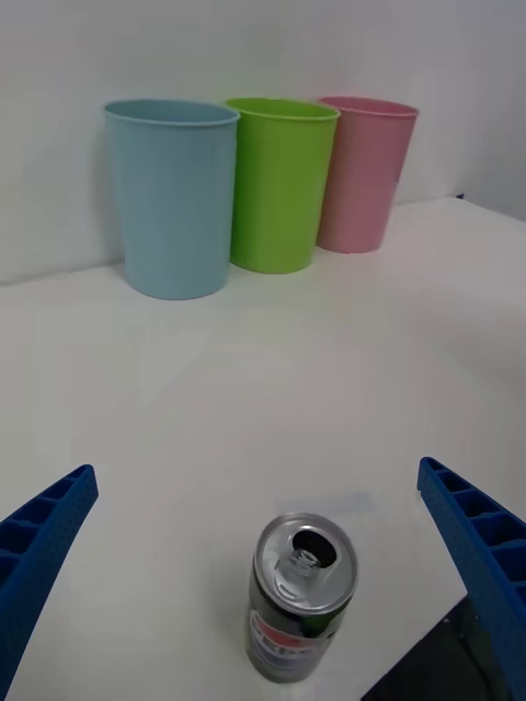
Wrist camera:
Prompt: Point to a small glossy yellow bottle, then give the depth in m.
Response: Not found

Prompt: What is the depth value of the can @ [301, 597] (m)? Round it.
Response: 0.20 m

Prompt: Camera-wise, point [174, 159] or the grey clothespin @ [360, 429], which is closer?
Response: No grey clothespin in view

